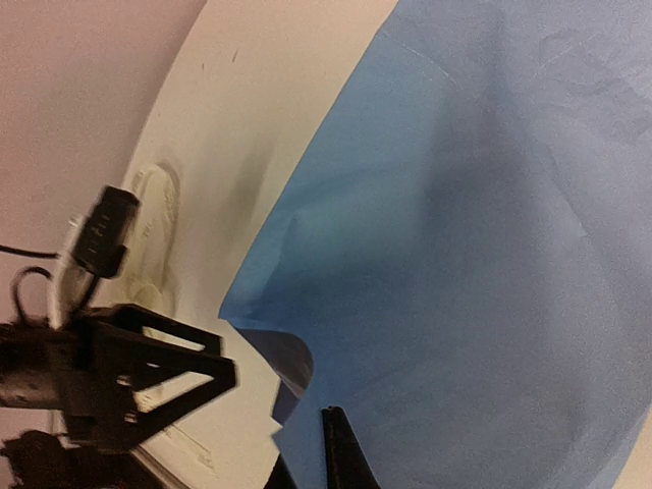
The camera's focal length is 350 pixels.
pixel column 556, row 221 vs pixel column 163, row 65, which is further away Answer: Pixel column 163, row 65
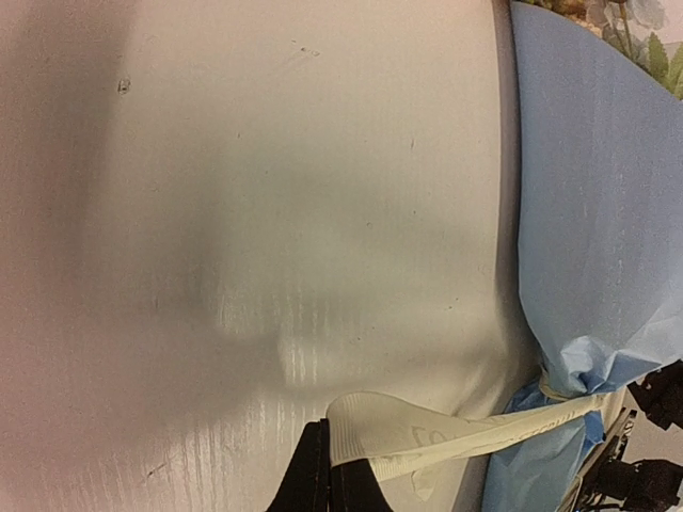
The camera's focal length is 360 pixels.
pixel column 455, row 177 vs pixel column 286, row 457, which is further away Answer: Pixel column 455, row 177
